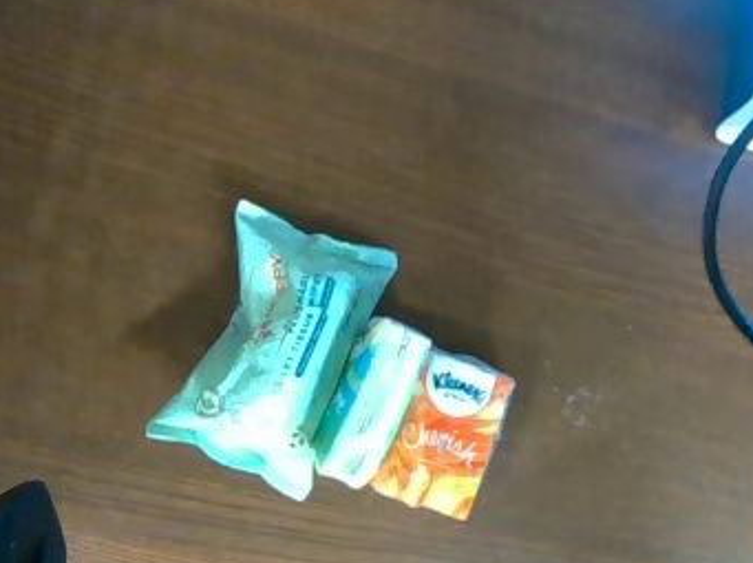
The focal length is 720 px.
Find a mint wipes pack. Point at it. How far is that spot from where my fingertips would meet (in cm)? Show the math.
Where the fingertips would meet: pixel (415, 517), depth ≈ 9.5 cm
Mint wipes pack: pixel (246, 409), depth ≈ 32.0 cm
Ahead = object depth - fingertip depth = 32.0 - 9.5 = 22.5 cm
Right of the fingertips ≈ -7.8 cm
Down from the fingertips ≈ 3.1 cm
Straight-line distance = √(ahead² + right² + down²) = √(22.5² + (-7.8)² + 3.1²) = 24.0 cm
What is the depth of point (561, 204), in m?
0.393
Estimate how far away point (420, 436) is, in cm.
34.6
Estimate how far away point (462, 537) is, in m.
0.375
